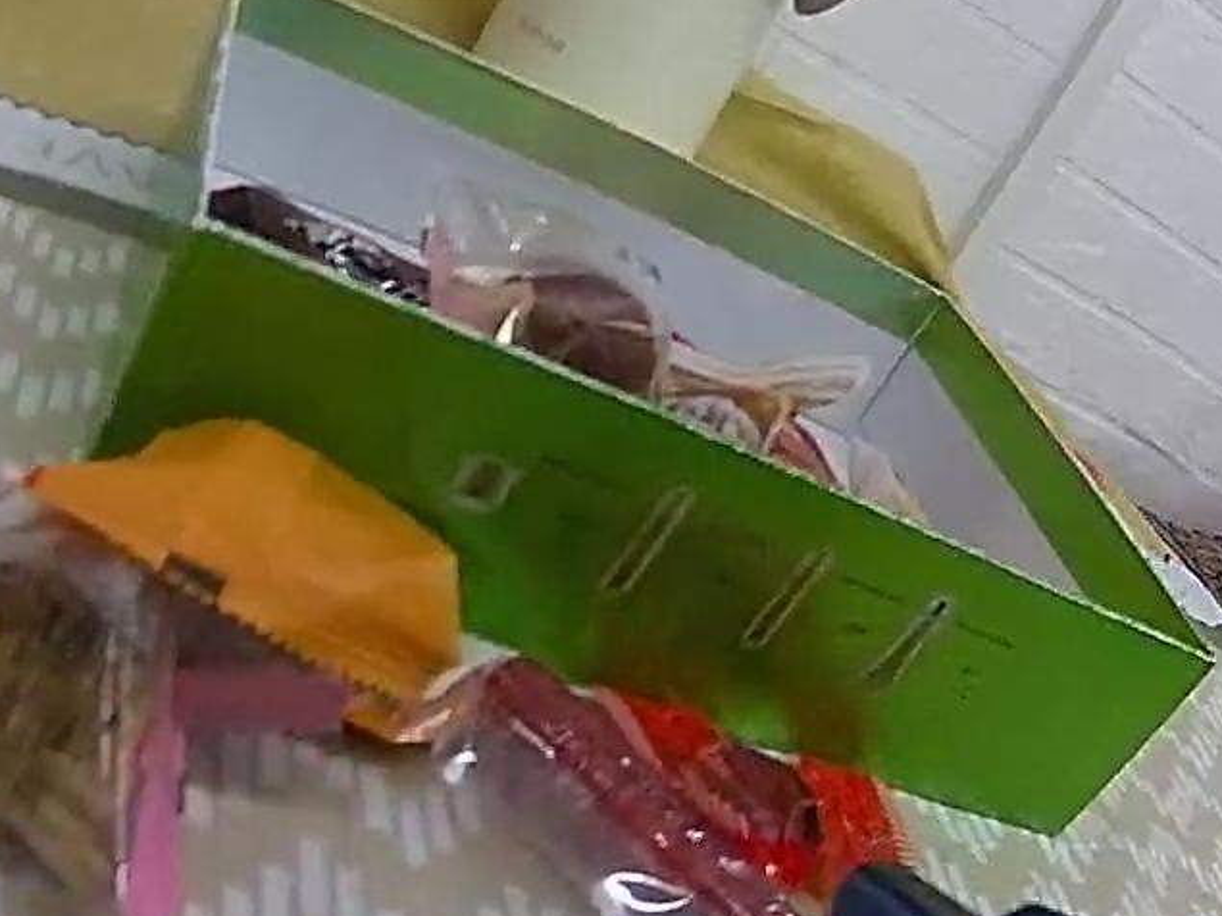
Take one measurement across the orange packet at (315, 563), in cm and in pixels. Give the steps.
True span: about 5.7 cm
Edge pixels: (136, 454), (458, 650)
Apparent span = sqrt((458 - 136)^2 + (650 - 454)^2) = 377 px
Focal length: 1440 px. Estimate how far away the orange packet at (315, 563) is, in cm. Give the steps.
Distance from the camera = focal length * true span / apparent span = 1440 * 5.7 / 377 = 21.8 cm
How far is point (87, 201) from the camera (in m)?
0.392
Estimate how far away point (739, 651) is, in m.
0.311
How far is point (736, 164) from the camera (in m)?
0.819
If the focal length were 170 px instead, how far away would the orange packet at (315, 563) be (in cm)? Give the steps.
Distance from the camera = focal length * true span / apparent span = 170 * 5.7 / 377 = 2.6 cm
